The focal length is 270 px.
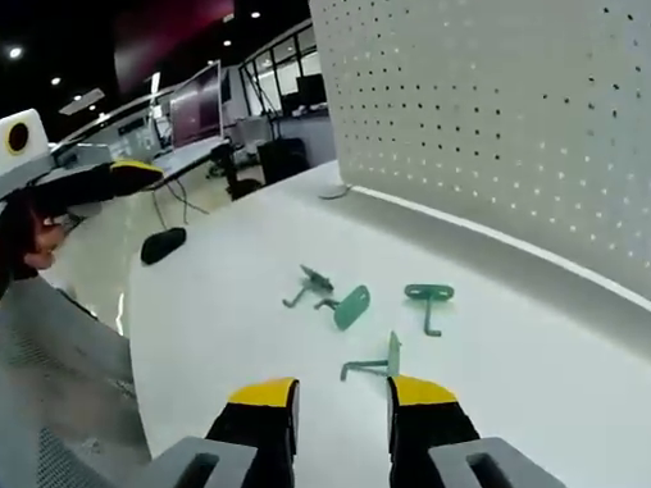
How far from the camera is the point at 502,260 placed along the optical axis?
0.823ft

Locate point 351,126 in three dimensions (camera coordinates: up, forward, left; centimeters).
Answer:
(19.2, 40.9, -4.0)

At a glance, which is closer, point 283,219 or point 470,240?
point 470,240

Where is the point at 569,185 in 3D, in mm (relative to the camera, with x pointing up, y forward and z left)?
(61, 180, -237)

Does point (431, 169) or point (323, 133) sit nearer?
point (431, 169)

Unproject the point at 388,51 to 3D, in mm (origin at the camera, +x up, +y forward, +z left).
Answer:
(250, 279, -77)

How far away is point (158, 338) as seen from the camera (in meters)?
0.249

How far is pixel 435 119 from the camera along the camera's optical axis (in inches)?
11.17

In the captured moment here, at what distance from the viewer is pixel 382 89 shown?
1.059 feet

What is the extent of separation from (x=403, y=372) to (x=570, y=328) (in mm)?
159

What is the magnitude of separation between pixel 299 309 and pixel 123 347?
0.744 feet

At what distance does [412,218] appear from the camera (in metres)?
0.362

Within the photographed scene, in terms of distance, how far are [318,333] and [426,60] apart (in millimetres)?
318

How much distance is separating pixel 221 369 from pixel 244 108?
20.353 feet

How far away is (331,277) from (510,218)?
218 mm

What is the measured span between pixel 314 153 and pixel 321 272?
7.562 feet

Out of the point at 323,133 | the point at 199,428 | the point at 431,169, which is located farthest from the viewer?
the point at 323,133

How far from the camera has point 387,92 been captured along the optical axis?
319 mm

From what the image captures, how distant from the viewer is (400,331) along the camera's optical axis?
8.24 inches

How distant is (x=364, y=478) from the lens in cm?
11.5

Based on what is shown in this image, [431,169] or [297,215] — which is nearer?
[431,169]

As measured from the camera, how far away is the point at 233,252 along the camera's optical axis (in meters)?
0.376

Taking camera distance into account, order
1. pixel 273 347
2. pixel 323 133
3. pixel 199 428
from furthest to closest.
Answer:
pixel 323 133 > pixel 273 347 > pixel 199 428
